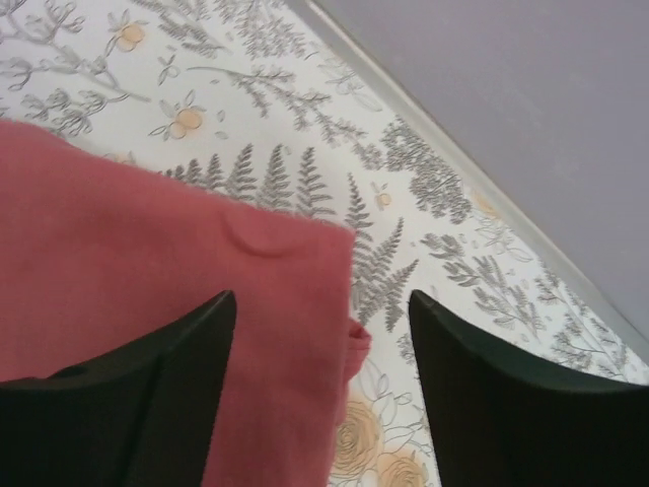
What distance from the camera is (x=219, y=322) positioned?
128 mm

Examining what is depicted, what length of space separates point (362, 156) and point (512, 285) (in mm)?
136

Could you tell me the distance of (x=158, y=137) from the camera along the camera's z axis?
21.4 centimetres

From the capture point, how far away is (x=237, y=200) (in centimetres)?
22.0

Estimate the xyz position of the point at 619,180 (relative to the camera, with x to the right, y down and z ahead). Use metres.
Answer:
(0.180, -0.041, 0.240)

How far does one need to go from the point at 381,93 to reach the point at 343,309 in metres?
0.158

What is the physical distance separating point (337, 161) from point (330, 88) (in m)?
0.051

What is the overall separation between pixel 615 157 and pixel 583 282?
10.6 centimetres

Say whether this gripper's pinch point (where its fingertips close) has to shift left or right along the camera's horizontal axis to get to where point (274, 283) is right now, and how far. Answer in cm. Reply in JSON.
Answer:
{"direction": "left", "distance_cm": 2.2}

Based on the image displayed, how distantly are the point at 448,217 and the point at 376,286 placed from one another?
0.242ft

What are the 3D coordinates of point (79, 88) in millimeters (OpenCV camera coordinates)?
(-128, -83, 205)

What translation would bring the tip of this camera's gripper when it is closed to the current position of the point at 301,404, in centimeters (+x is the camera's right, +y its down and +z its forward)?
(-0.9, 5.0, 2.7)

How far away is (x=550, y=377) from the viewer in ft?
0.230

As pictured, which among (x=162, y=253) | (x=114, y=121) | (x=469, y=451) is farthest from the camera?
(x=114, y=121)

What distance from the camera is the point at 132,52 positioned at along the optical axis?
0.718 feet

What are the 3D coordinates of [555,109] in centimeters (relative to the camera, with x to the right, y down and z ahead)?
(13.7, -8.2, 23.4)

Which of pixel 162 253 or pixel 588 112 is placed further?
pixel 588 112

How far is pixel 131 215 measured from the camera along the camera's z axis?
0.561 feet

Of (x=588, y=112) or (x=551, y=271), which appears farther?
(x=551, y=271)

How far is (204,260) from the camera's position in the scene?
0.587ft

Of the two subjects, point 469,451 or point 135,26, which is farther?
point 135,26

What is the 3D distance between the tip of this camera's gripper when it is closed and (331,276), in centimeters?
5.3

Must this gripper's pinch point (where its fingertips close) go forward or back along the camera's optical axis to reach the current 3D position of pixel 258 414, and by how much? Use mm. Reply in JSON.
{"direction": "forward", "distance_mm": 21}

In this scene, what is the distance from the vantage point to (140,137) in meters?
0.210

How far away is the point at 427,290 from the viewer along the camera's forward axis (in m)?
0.249

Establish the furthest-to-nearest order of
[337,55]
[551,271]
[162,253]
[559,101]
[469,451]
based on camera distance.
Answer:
[551,271] → [337,55] → [559,101] → [162,253] → [469,451]

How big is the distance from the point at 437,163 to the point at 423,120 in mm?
34
